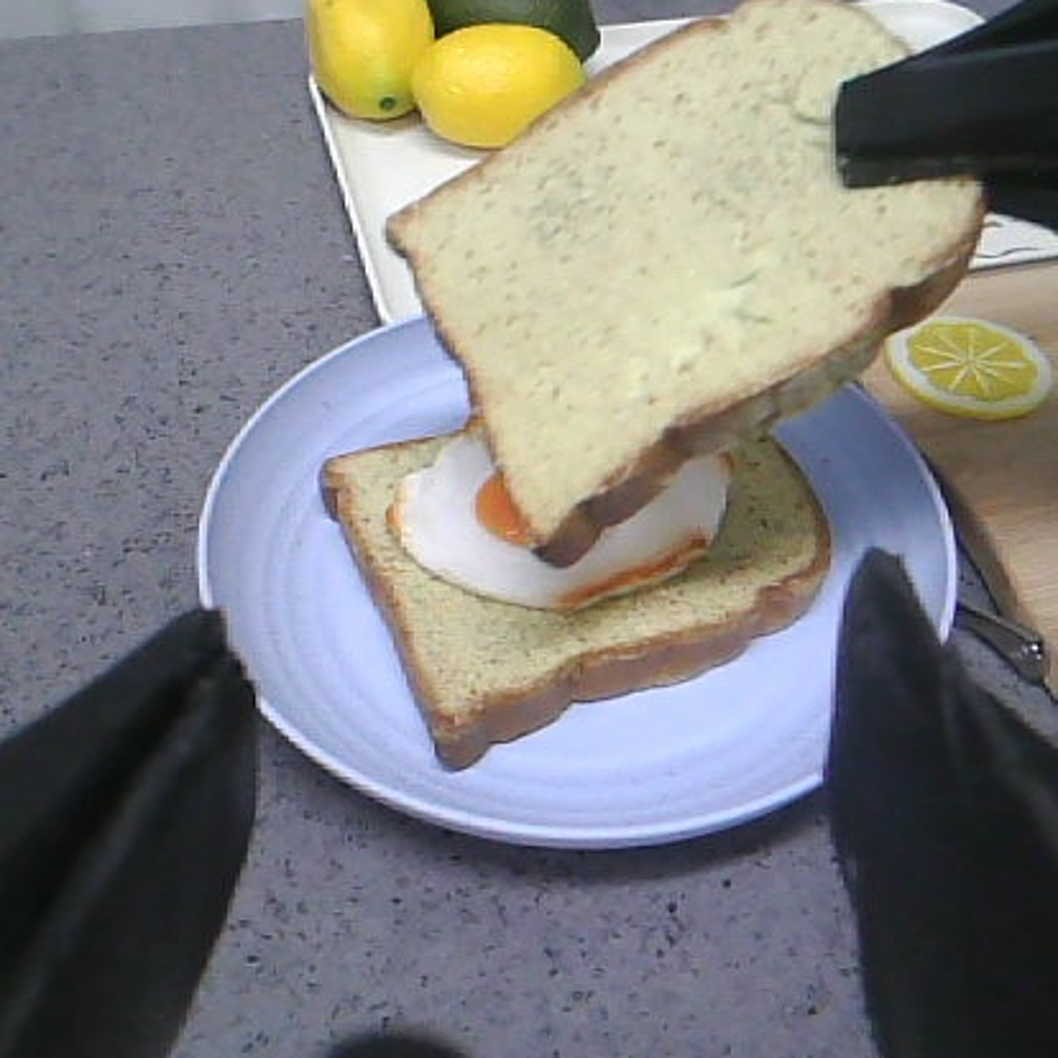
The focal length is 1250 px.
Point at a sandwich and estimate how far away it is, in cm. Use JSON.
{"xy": [655, 277], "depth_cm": 31.0}
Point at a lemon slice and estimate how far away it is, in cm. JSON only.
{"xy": [967, 366], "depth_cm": 45.7}
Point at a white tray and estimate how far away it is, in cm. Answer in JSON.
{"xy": [389, 162], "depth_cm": 59.5}
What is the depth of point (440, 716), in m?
0.331
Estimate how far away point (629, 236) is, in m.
0.317
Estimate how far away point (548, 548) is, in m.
0.304
